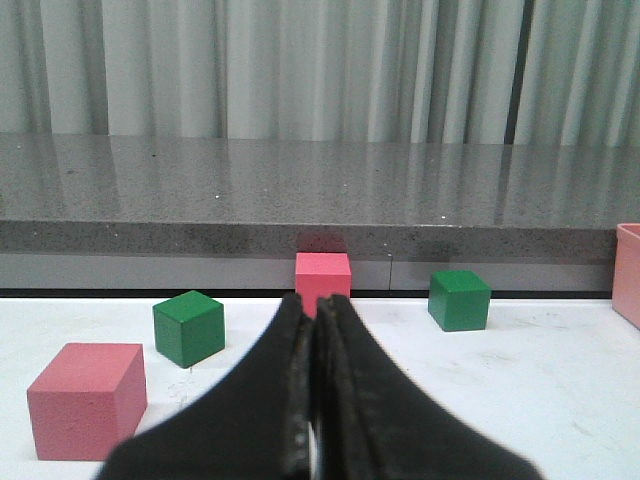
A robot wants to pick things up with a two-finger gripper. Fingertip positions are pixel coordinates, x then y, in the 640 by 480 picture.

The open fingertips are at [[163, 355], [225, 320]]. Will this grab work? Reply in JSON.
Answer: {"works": true}

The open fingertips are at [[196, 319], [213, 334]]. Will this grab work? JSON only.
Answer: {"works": false, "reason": "too_narrow"}

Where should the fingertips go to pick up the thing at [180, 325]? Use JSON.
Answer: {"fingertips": [[148, 332], [232, 328]]}

